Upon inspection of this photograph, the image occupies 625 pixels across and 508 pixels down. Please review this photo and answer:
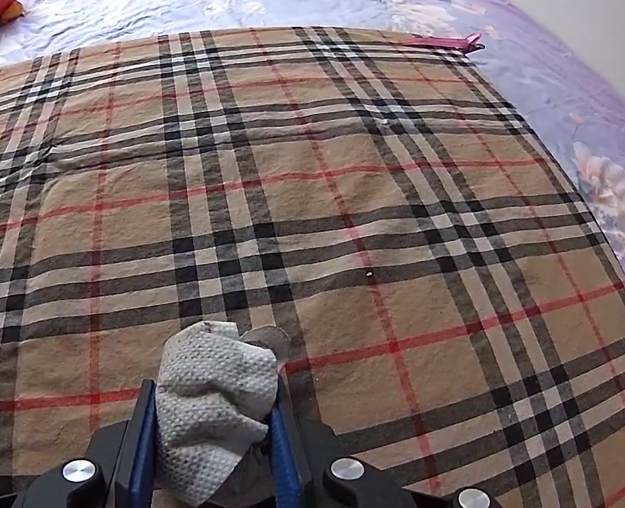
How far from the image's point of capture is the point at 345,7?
2.918 ft

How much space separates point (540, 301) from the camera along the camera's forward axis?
16.4 cm

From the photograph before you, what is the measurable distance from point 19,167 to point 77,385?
0.132 meters

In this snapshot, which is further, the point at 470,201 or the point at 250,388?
the point at 470,201

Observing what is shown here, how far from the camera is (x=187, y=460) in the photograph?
0.091 meters

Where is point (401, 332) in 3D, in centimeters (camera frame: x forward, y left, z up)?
(14.7, -3.2, -2.7)

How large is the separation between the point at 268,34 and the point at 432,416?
277 millimetres

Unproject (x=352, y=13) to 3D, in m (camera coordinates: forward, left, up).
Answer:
(0.870, -0.119, 0.550)

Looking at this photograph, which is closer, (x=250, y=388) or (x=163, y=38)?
(x=250, y=388)

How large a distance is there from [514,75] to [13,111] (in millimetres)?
921

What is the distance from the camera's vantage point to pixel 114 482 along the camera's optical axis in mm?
67

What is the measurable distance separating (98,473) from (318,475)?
0.043 meters

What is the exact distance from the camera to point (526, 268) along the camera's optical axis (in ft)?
0.568

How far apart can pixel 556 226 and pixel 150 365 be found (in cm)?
19.9

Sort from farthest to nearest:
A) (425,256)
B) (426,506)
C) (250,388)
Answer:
(425,256), (250,388), (426,506)

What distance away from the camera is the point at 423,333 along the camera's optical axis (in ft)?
0.484

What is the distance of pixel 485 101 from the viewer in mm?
263

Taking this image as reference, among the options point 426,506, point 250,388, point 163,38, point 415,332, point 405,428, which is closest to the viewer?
point 426,506

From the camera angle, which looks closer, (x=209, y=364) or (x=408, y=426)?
(x=209, y=364)

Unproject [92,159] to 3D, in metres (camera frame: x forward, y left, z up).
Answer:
(0.184, 0.105, 0.048)

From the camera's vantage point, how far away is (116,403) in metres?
0.117

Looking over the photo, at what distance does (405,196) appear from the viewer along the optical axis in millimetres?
188
